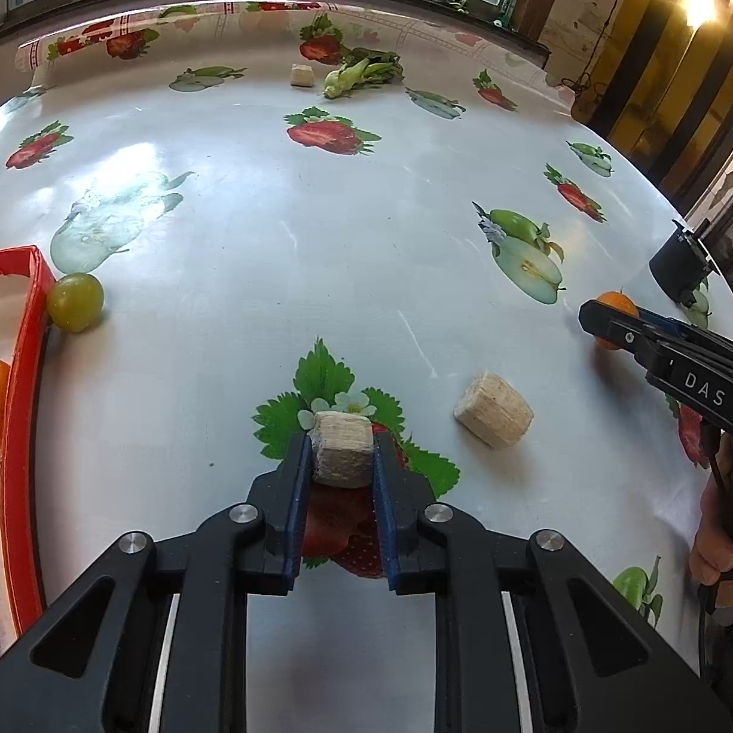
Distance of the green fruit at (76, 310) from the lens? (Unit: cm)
13 centimeters

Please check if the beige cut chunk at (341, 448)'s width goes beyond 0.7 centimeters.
Yes

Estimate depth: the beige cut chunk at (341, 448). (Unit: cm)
11 centimeters

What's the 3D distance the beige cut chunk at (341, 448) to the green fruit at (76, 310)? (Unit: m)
0.12 meters

